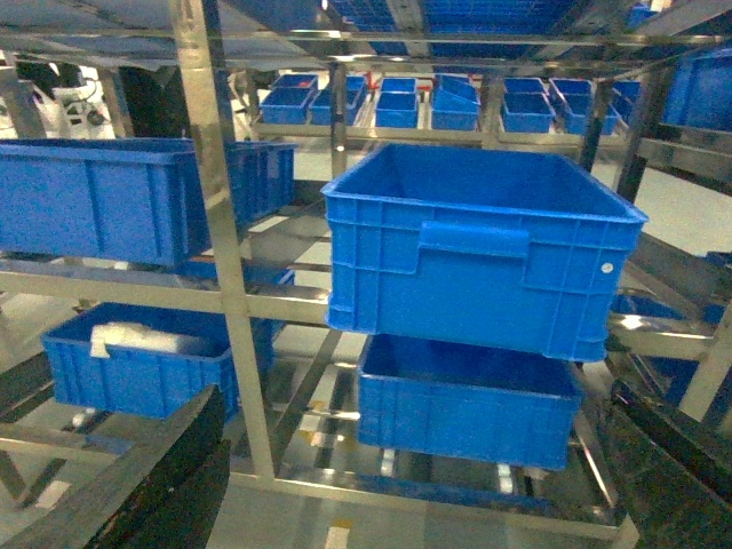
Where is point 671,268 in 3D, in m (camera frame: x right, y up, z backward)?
(0.494, 0.030, -0.773)

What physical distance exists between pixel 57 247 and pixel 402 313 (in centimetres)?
58.9

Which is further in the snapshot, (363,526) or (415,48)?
(363,526)

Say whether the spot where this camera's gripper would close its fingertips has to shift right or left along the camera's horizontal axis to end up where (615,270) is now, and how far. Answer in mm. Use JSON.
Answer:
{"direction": "right", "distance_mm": 228}

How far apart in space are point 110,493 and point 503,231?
415 mm

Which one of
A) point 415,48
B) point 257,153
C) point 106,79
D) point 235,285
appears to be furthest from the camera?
point 106,79

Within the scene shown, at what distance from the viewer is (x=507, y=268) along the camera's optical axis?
47.0cm

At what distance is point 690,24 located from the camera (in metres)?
0.636

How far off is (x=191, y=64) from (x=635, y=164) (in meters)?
1.015

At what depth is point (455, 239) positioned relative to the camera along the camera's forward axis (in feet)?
1.477

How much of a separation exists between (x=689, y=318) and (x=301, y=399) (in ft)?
2.549

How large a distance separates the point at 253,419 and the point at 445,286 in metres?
0.465

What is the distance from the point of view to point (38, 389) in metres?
1.091

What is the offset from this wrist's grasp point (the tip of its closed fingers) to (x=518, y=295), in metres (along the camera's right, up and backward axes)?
(0.139, 0.012, -0.382)

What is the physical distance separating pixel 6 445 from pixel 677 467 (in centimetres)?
120.7

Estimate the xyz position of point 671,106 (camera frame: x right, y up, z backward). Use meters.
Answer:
(0.695, 0.424, -1.086)

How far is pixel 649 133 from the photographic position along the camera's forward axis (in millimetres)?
1074

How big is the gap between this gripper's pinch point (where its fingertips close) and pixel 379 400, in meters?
0.816

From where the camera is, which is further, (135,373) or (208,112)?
(135,373)

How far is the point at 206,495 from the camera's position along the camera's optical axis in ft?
0.305

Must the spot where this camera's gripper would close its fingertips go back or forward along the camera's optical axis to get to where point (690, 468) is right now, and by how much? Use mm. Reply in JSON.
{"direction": "back", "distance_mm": 22}

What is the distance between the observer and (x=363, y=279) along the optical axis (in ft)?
1.662

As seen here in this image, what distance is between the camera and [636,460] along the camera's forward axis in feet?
0.297

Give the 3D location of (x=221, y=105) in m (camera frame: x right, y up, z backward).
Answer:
(-0.184, 0.214, -0.546)

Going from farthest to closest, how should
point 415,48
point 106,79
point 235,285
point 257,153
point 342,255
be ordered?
1. point 106,79
2. point 257,153
3. point 415,48
4. point 235,285
5. point 342,255

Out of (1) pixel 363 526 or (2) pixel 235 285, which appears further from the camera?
(1) pixel 363 526

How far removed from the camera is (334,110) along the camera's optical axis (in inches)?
47.83
